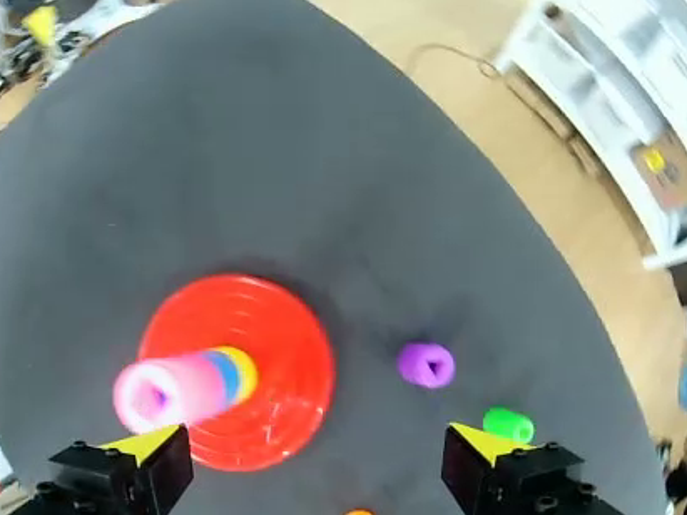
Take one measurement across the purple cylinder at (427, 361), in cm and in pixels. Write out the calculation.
Real span ~ 3.3 cm
Endpoints: (427, 343), (427, 387)
Apparent span = 387 - 343 = 44 px
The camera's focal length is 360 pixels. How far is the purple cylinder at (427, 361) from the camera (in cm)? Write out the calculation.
Distance = focal length * real span / apparent span = 360 * 3.3 / 44 = 27.0 cm
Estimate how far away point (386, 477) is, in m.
0.292
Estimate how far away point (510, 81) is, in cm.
111.6
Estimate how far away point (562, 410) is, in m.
0.300
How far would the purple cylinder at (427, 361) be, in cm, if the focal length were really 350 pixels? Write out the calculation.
Distance = focal length * real span / apparent span = 350 * 3.3 / 44 = 26.2 cm
